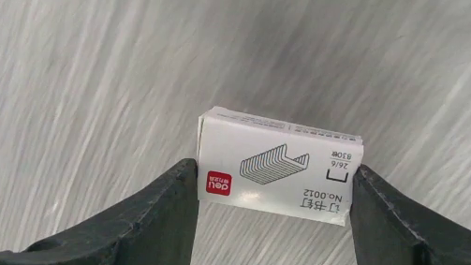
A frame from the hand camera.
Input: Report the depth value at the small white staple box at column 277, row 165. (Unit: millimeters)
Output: 135 mm
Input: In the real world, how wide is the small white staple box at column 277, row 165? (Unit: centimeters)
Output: 3.1 cm
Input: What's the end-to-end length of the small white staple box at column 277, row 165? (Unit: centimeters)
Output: 5.3 cm
